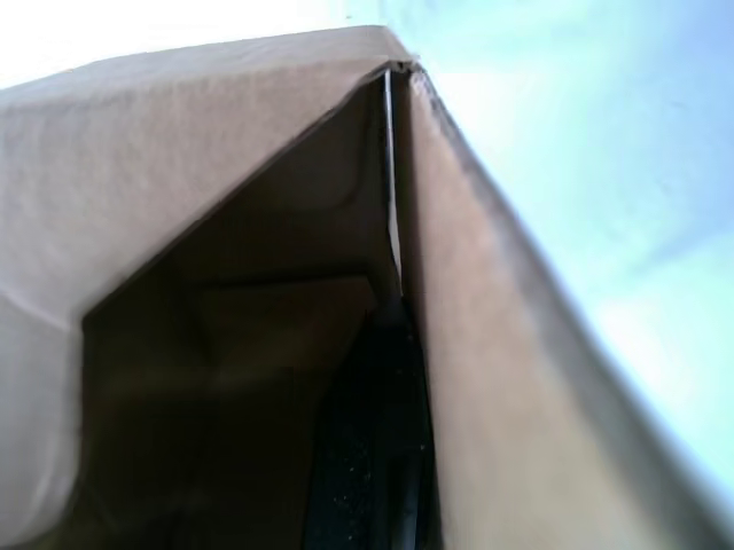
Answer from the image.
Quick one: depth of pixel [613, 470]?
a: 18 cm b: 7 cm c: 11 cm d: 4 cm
d: 4 cm

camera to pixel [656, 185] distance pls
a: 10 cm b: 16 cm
b: 16 cm

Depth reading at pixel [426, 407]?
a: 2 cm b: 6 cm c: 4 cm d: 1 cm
b: 6 cm

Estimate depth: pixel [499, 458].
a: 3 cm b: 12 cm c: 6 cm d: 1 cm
c: 6 cm

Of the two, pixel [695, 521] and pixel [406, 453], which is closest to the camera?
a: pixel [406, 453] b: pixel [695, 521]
b: pixel [695, 521]

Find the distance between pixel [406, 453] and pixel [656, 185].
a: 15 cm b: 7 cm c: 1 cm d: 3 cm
a: 15 cm

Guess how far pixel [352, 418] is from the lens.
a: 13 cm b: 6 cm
b: 6 cm

